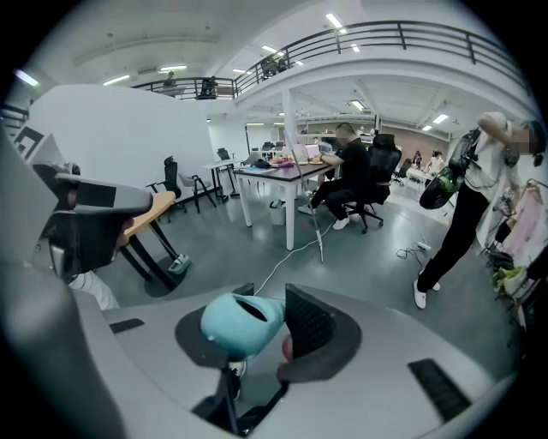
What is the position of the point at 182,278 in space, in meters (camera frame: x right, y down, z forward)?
(-0.844, 0.539, 0.995)

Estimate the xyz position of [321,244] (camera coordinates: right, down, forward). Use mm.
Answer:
(445, 232, 1158)

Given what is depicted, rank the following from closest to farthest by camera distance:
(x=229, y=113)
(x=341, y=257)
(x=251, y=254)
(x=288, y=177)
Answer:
(x=288, y=177) → (x=341, y=257) → (x=251, y=254) → (x=229, y=113)

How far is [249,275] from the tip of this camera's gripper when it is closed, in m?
1.022

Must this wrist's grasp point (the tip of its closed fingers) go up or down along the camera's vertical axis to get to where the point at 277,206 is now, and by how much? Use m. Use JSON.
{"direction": "up", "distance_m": 0.218}

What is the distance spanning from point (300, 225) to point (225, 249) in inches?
35.41

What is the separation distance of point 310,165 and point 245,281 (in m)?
1.217

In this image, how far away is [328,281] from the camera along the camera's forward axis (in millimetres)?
904

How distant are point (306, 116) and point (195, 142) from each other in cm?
236.9

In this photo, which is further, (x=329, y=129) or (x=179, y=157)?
(x=329, y=129)

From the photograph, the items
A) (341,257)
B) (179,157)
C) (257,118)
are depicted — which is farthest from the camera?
(257,118)

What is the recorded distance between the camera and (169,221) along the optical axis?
1918 millimetres

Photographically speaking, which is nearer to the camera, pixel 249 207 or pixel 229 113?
pixel 249 207

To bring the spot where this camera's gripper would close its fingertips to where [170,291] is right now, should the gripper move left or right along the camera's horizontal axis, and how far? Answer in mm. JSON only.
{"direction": "left", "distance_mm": 892}

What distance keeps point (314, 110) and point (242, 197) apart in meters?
4.382

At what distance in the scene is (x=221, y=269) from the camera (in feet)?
3.559

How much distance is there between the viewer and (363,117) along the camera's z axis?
64.20 inches

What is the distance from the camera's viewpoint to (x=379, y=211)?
1669 millimetres

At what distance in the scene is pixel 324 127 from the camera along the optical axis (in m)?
4.432

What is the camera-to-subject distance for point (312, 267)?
103.5 cm

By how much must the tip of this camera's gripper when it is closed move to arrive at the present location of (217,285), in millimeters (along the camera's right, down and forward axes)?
(-454, 481, 844)

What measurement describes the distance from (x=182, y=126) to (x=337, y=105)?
13.823 ft

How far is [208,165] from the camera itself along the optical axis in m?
2.082

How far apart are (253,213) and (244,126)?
415.9cm

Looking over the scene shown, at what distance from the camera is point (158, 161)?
71.53 inches

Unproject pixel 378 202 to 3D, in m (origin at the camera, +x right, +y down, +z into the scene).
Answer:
(1.137, -0.189, 1.185)

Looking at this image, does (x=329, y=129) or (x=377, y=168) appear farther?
(x=329, y=129)
